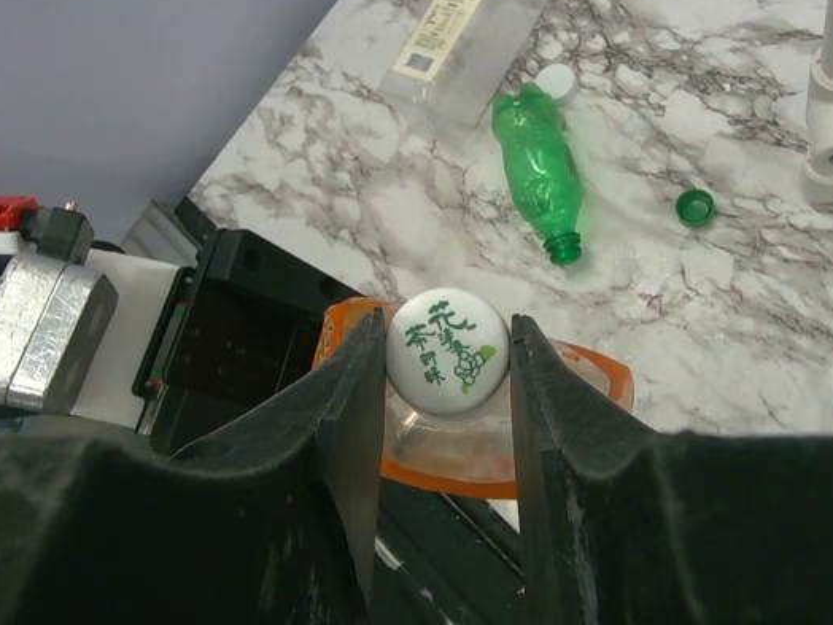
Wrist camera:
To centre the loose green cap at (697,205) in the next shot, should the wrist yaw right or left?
Right.
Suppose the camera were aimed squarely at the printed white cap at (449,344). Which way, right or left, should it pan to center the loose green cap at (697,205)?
Right.
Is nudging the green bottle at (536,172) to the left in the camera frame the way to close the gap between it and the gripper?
Yes.
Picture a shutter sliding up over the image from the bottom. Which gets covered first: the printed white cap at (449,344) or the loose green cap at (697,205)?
The printed white cap.
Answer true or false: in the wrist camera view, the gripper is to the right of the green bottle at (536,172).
False.
